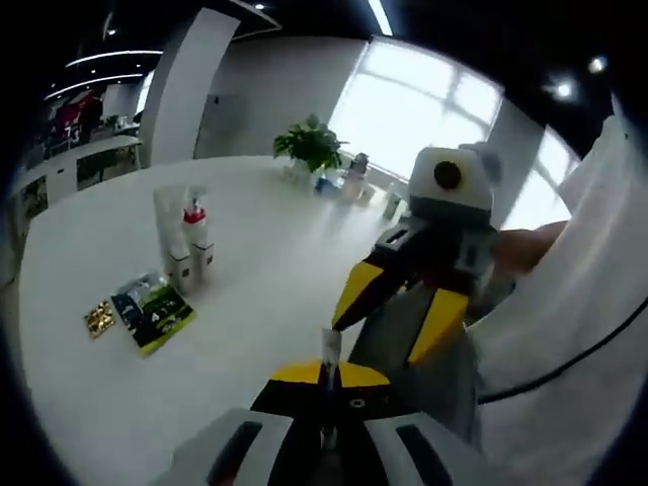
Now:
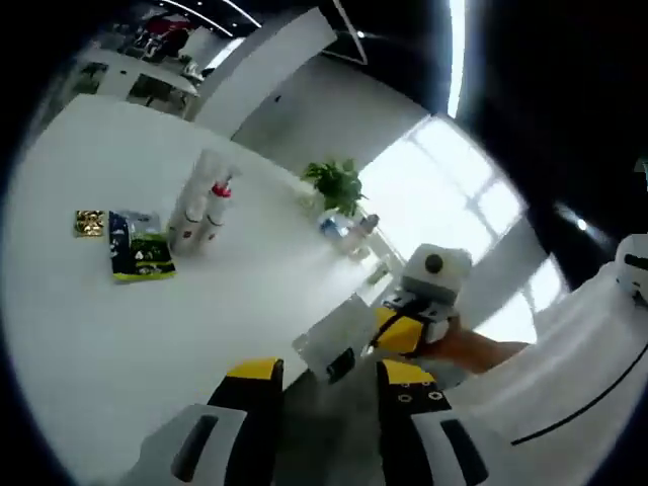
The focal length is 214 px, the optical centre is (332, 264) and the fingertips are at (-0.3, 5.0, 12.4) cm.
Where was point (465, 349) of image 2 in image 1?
[508, 254]
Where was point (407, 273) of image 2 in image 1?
[414, 192]
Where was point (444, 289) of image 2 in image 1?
[472, 208]
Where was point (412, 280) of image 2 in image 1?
[423, 200]
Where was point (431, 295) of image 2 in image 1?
[456, 218]
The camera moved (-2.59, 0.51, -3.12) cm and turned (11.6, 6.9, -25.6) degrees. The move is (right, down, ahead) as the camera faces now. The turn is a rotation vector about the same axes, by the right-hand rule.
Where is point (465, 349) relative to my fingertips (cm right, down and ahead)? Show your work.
Same point in image 1: (508, 254)
Lens distortion: too large to triangulate
Depth ≈ 26.9 cm
Right of the camera ≈ 20.9 cm
Down from the camera ≈ 13.4 cm
From the fingertips = (right, down, depth) - fingertips = (20.9, 13.4, 26.9) - (-0.3, 5.0, 12.4) = (21.2, 8.4, 14.5) cm
Between the fingers? no
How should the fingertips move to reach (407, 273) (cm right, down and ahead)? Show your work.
Same point in image 1: (414, 192)
Lens distortion: too large to triangulate
Depth ≈ 25.3 cm
Right of the camera ≈ 9.3 cm
Down from the camera ≈ 1.2 cm
From the fingertips = (right, down, depth) - fingertips = (9.3, 1.2, 25.3) - (-0.3, 5.0, 12.4) = (9.6, -3.8, 12.9) cm
Between the fingers? no
